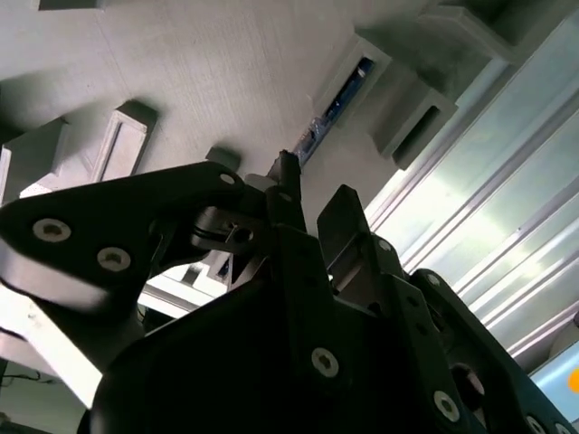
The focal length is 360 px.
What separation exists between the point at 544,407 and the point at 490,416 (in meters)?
0.01

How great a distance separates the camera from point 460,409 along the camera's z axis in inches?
2.70

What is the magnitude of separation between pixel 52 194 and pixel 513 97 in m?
0.20

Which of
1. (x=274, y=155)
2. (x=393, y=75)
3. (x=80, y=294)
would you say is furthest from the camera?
(x=274, y=155)

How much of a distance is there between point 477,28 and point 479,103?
65 mm

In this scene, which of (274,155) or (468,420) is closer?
(468,420)

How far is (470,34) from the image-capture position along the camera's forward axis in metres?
0.12

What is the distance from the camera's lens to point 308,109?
0.17 metres

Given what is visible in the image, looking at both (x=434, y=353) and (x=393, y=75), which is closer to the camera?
(x=434, y=353)

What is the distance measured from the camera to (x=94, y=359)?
6.3 centimetres

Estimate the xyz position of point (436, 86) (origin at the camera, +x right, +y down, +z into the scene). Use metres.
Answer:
(0.069, -0.060, 0.167)

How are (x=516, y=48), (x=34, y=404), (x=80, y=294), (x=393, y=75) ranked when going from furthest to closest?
(x=34, y=404)
(x=393, y=75)
(x=516, y=48)
(x=80, y=294)

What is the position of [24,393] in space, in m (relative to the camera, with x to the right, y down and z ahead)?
(-1.212, 0.827, 1.630)

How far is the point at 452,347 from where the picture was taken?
0.337ft

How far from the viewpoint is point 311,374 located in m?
0.06

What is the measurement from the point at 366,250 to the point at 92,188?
0.08 meters

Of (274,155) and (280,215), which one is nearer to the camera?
(280,215)

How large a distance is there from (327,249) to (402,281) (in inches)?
1.75

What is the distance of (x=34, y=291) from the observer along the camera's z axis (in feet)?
0.21

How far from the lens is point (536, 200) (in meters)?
0.20

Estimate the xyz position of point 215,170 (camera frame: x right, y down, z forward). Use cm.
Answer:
(-2.3, -1.4, 11.5)

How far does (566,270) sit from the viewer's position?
229mm

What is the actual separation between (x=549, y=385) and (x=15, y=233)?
31.2 centimetres
